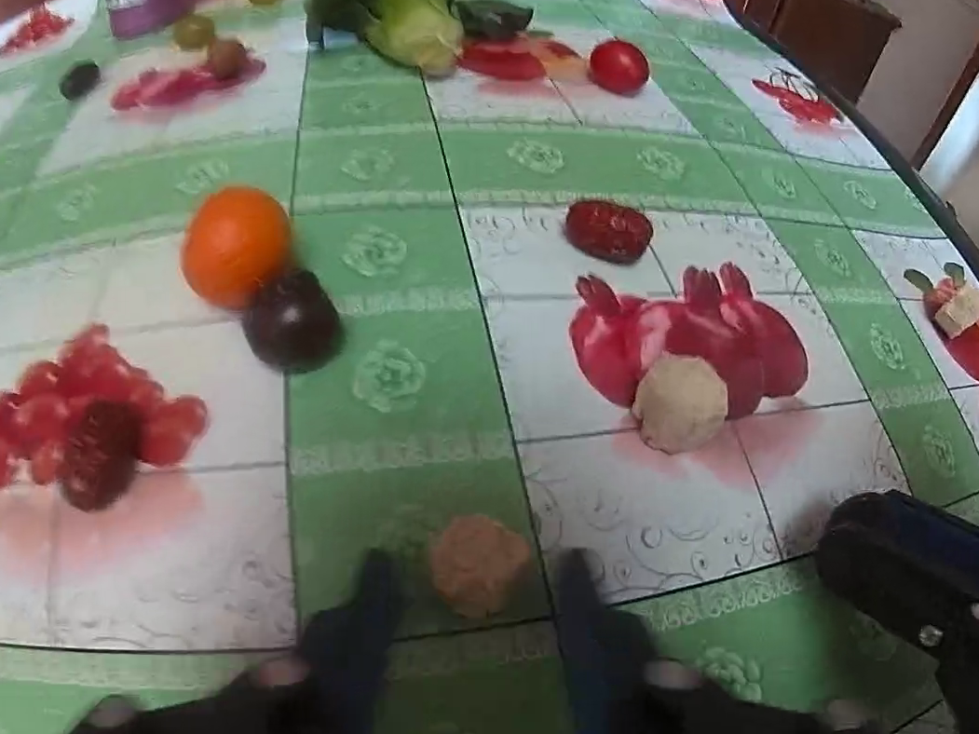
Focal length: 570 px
Q: What's the end-to-end length of the red date at (609, 230), in centimeters? A rough figure will do. Number only.
A: 3
Q: How far away from the viewer does the dark red berry at (99, 454) sit, in centimeters? A rough figure will do. Number only.
A: 12
